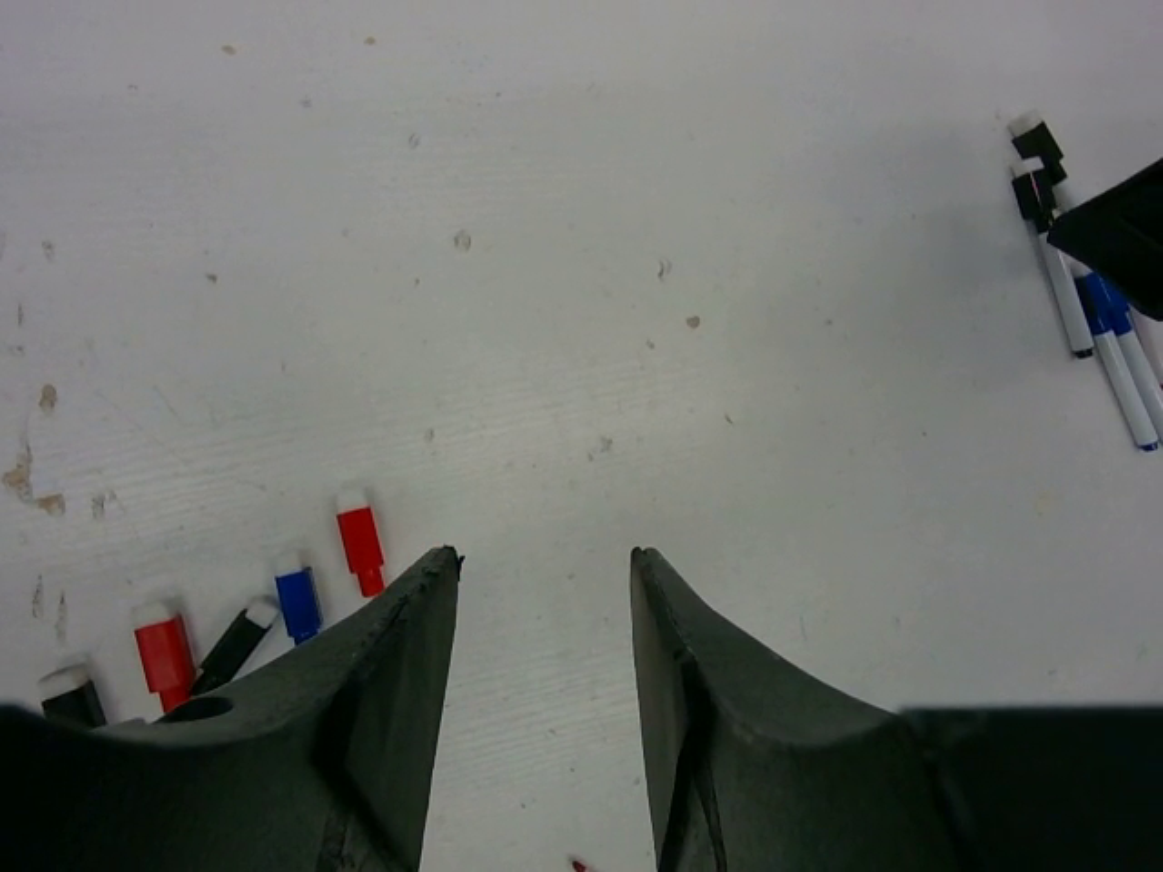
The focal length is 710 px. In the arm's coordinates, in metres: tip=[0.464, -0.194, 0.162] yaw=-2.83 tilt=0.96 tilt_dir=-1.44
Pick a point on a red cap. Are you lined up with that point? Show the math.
Red cap: pixel (159, 631)
Going straight down, the gripper lands at: (480, 536)
Gap right in the image: about -0.113 m
Gap up in the image: about -0.032 m
Image right, in the arm's axes = (cos(yaw), sin(yaw)) = (cos(-2.83), sin(-2.83)) = (-0.952, -0.307)
Image up, in the arm's axes = (-sin(yaw), cos(yaw)) = (0.307, -0.952)
Move = gap right * image right + gap up * image up = -0.113 * (-0.952, -0.307) + (-0.032) * (0.307, -0.952) = (0.098, 0.065) m
Target = tip + move = (0.464, -0.194) + (0.098, 0.065) = (0.562, -0.129) m
Length of the move = sqrt(0.098^2 + 0.065^2) = 0.118 m
Lined up (within 0.02 m)? 0.118 >= 0.02, so no
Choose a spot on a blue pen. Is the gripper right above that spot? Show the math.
Blue pen: pixel (1123, 389)
Going straight down, the gripper lands at: (480, 536)
Gap right in the image: about 0.348 m
Gap up in the image: about 0.077 m
Image right, in the arm's axes = (cos(yaw), sin(yaw)) = (cos(-2.83), sin(-2.83)) = (-0.952, -0.307)
Image up, in the arm's axes = (-sin(yaw), cos(yaw)) = (0.307, -0.952)
Move = gap right * image right + gap up * image up = 0.348 * (-0.952, -0.307) + 0.077 * (0.307, -0.952) = (-0.308, -0.180) m
Target = tip + move = (0.464, -0.194) + (-0.308, -0.180) = (0.156, -0.374) m
Length of the move = sqrt((-0.308)^2 + (-0.180)^2) = 0.357 m
Lined up (within 0.02 m)? 0.357 >= 0.02, so no
